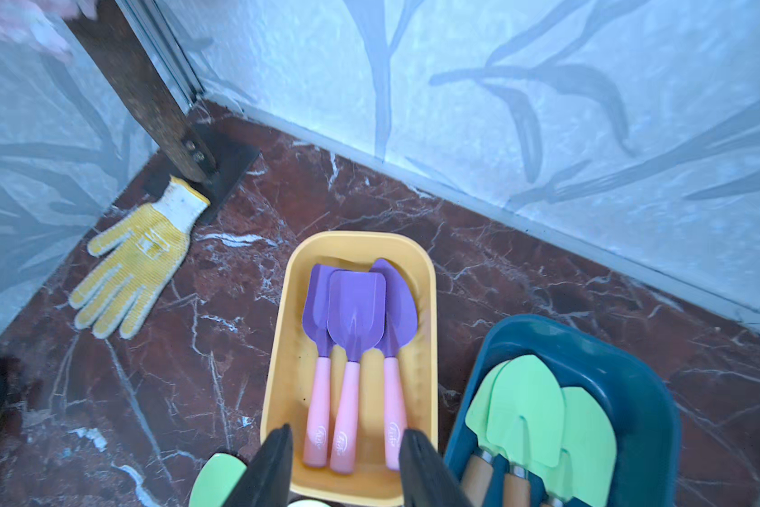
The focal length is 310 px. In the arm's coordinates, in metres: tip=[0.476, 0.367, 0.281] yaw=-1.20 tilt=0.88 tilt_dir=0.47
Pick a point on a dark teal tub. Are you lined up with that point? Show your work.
Dark teal tub: at (653, 385)
Where the gripper would land if it went straight down: (374, 418)
Offset right in the image ~ 0.255 m
Offset up in the image ~ 0.031 m
Image right, in the arm's axes = (cos(yaw), sin(yaw)) = (cos(-1.20), sin(-1.20)) = (0.362, -0.932)
Image up, in the arm's axes = (-sin(yaw), cos(yaw)) = (0.932, 0.362)
Move = offset right * image right + offset up * image up = 0.255 * (0.362, -0.932) + 0.031 * (0.932, 0.362) = (0.121, -0.226) m
Goal = tip + move = (0.476, 0.367) + (0.121, -0.226) = (0.597, 0.141) m
Distance to move = sqrt(0.121**2 + (-0.226)**2) = 0.256 m
Lined up (within 0.02 m)? 0.256 >= 0.02, so no
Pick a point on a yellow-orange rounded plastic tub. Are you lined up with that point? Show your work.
Yellow-orange rounded plastic tub: at (430, 295)
Where the gripper would land if it went straight down: (374, 418)
Offset right in the image ~ 0.065 m
Offset up in the image ~ 0.112 m
Image right, in the arm's axes = (cos(yaw), sin(yaw)) = (cos(-1.20), sin(-1.20)) = (0.362, -0.932)
Image up, in the arm's axes = (-sin(yaw), cos(yaw)) = (0.932, 0.362)
Move = offset right * image right + offset up * image up = 0.065 * (0.362, -0.932) + 0.112 * (0.932, 0.362) = (0.128, -0.020) m
Goal = tip + move = (0.476, 0.367) + (0.128, -0.020) = (0.604, 0.347) m
Distance to move = sqrt(0.128**2 + (-0.020)**2) = 0.130 m
Lined up (within 0.02 m)? 0.130 >= 0.02, so no
